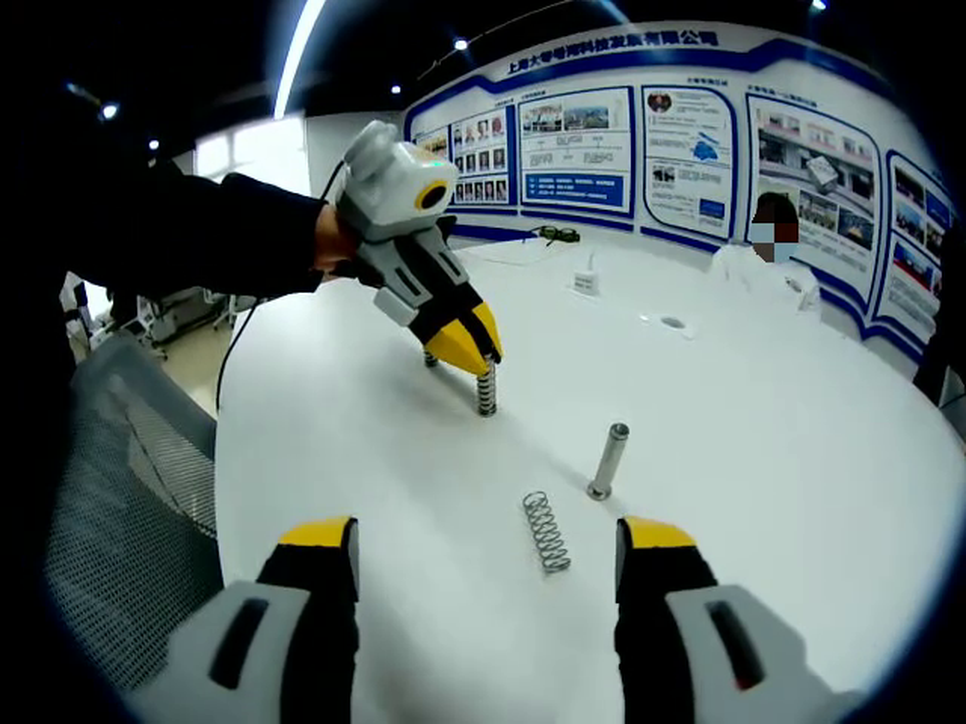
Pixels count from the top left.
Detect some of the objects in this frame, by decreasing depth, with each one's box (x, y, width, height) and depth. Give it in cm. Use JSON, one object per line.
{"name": "black glasses", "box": [530, 225, 50, 21], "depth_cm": 102.2}
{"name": "white power adapter", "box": [574, 252, 25, 44], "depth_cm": 51.5}
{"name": "metal pin", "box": [587, 422, 42, 79], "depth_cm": 18.7}

